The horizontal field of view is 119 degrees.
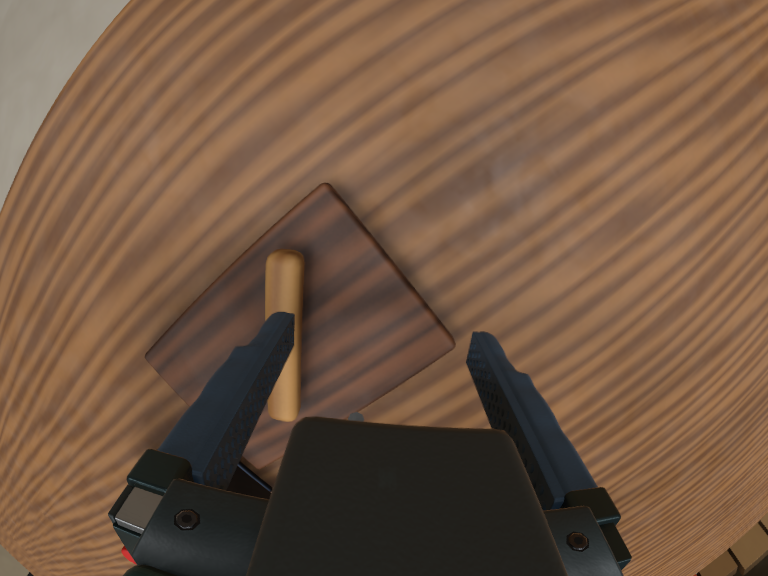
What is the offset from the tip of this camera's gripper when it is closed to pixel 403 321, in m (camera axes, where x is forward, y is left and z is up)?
(0.089, -0.014, 0.000)

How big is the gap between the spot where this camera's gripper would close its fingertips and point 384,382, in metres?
0.115

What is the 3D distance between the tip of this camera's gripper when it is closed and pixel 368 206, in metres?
0.116

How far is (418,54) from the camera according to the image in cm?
21.8

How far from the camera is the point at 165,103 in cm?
22.5

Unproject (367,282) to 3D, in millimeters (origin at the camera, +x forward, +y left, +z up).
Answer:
(248, 11, 4)

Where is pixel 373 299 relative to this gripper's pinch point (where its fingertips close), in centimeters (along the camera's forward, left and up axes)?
(8.5, 0.6, 1.6)

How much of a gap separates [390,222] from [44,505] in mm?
824

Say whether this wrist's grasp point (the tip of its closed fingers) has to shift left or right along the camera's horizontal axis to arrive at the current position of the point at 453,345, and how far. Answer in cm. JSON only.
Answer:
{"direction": "right", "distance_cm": 5.1}

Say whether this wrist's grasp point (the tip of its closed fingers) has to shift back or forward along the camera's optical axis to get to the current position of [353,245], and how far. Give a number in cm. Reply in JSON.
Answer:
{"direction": "forward", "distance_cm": 7.4}

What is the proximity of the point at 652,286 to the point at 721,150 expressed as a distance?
155 millimetres

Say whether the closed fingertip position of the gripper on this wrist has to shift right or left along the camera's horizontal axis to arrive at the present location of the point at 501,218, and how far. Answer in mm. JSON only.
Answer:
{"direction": "right", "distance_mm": 85}

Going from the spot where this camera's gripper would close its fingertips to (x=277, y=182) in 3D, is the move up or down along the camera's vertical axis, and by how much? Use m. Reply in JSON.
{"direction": "up", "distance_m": 0.098}

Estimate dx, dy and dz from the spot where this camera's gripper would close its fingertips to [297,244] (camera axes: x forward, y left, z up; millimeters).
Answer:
(74, 57, 52)

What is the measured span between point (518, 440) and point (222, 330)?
23.0 centimetres

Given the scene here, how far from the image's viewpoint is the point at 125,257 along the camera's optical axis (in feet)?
0.859

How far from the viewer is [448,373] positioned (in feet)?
0.948

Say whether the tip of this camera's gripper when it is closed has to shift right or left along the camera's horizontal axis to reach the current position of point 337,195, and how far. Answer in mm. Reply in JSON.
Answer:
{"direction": "left", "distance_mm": 30}

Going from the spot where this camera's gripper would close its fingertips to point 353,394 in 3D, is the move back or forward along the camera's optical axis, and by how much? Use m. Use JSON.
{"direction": "forward", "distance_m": 0.108}

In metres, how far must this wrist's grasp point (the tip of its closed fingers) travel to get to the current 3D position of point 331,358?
0.109
